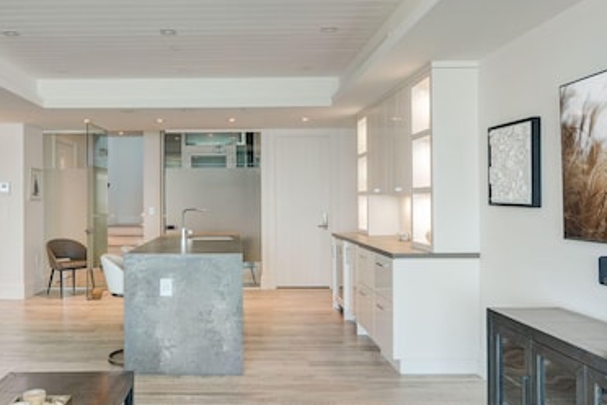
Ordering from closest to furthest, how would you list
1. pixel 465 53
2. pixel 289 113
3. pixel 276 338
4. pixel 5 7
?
pixel 5 7
pixel 465 53
pixel 276 338
pixel 289 113

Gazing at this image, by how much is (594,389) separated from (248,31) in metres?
3.24

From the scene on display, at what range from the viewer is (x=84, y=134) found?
8.13m

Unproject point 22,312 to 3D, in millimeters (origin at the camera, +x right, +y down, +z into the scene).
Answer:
(-3342, 1313, 6342)

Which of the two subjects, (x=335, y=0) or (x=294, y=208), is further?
(x=294, y=208)

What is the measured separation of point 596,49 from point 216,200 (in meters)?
6.18

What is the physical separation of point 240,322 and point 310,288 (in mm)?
4140

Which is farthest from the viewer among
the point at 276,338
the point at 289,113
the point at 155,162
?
the point at 155,162

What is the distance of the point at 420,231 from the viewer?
5200 mm

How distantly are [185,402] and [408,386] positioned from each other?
5.28ft

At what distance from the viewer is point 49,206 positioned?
7.97 metres

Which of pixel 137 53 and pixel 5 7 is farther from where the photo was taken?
pixel 137 53

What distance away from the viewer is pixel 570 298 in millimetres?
3339

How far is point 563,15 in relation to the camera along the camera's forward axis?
3.39 m

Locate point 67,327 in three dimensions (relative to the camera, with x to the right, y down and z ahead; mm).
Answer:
(-2480, 1316, 5679)

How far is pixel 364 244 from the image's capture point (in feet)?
17.7

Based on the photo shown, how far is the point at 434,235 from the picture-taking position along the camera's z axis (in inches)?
178

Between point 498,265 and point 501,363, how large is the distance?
112 centimetres

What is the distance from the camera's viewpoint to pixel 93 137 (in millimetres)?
6758

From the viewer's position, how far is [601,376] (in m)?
2.36

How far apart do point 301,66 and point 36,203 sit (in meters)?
4.44

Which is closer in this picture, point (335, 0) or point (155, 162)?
point (335, 0)

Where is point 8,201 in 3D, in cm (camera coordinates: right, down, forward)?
(-398, -1, 719)
